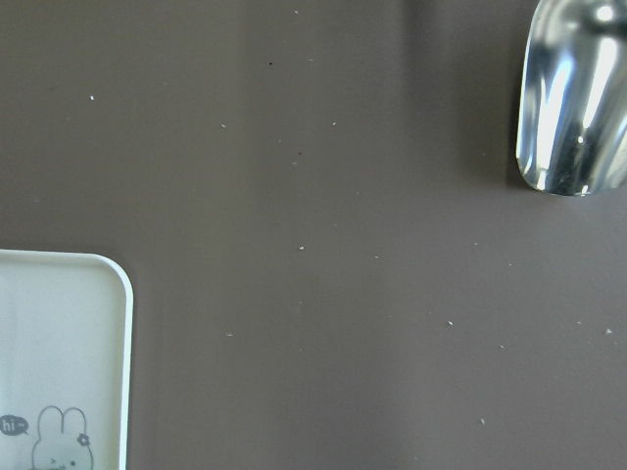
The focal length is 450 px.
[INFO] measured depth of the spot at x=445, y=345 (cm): 31.9
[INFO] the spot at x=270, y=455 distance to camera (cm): 33.3
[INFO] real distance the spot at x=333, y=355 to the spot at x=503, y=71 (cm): 23.7
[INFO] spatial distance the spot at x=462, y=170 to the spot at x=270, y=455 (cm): 25.0
